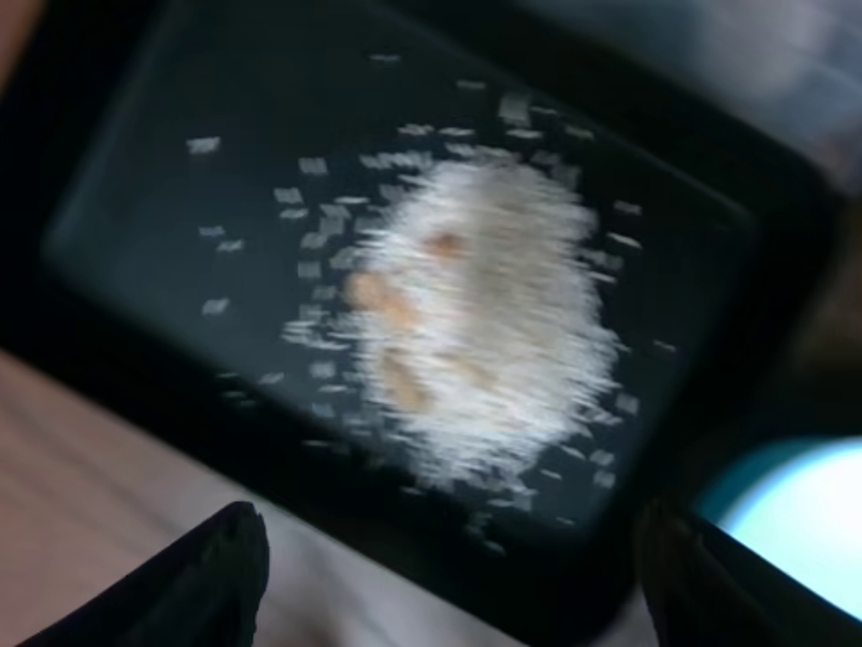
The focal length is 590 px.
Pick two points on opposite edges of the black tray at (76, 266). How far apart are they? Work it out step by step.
True size ≈ 26.8 cm
Edges: (28, 48), (711, 427)
Size in the image = √((711 - 28)² + (427 - 48)²) = 781 px
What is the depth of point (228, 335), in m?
0.231
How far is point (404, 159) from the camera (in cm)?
22.4
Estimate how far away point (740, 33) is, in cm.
16.8
